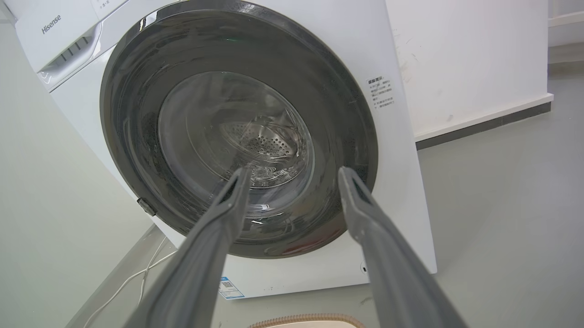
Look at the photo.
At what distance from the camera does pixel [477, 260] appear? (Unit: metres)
about 0.527 metres

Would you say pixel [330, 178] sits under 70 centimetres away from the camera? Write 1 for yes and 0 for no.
1

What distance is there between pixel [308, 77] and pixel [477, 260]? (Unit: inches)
about 23.5 inches

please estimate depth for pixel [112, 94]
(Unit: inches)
about 14.8 inches

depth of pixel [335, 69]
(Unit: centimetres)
about 28.0 centimetres

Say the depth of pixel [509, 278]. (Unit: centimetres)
about 46.8 centimetres

